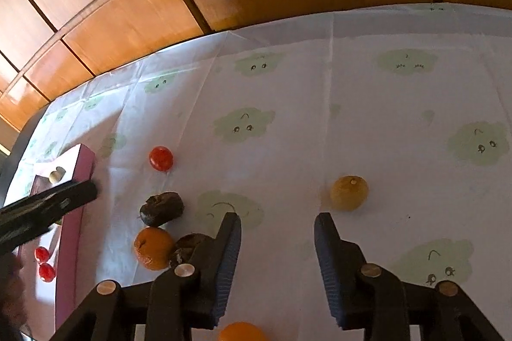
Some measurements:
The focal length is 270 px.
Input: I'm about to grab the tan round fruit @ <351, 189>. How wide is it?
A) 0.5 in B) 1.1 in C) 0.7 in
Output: B
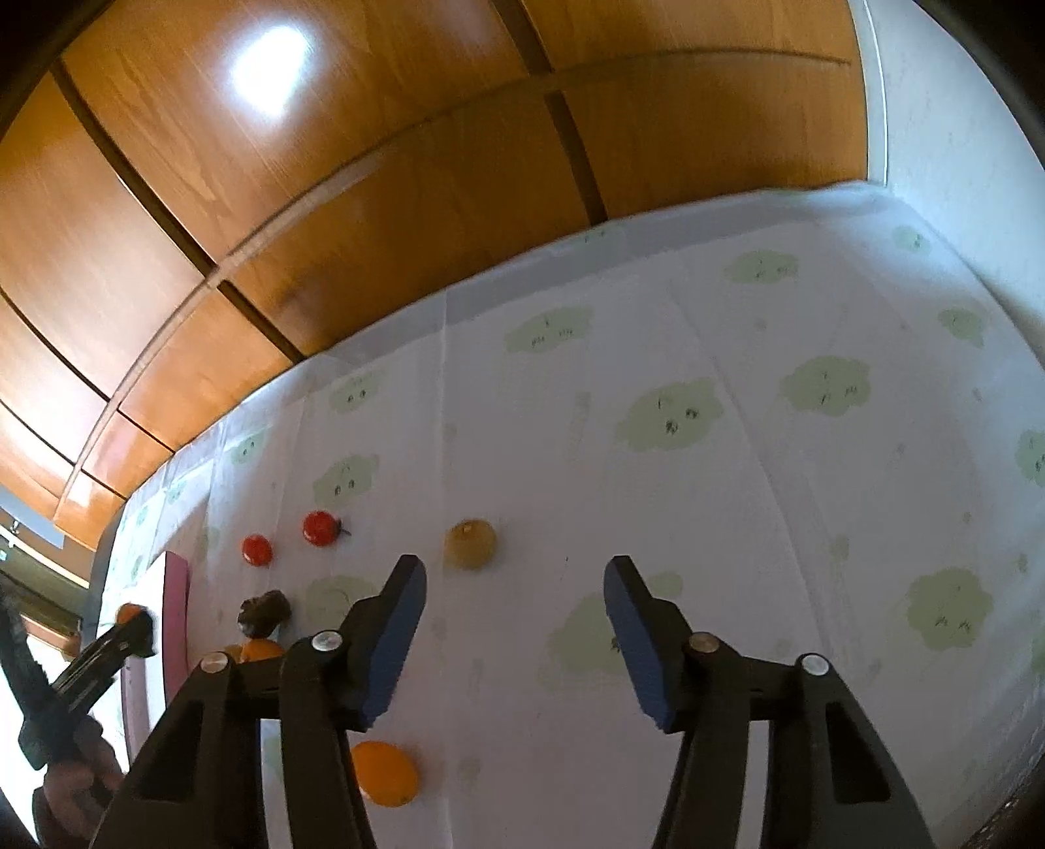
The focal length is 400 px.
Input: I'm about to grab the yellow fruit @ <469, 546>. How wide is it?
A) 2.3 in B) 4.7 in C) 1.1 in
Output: C
